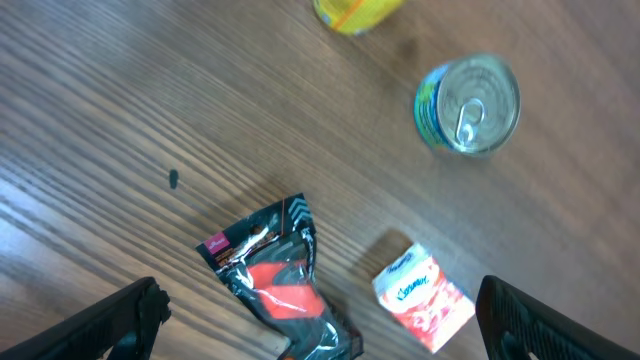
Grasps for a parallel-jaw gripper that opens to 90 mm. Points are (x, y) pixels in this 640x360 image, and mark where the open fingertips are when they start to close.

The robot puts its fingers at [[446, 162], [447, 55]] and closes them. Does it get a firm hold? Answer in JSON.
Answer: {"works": true}

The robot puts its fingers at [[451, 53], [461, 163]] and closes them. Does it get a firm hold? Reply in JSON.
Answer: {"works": true}

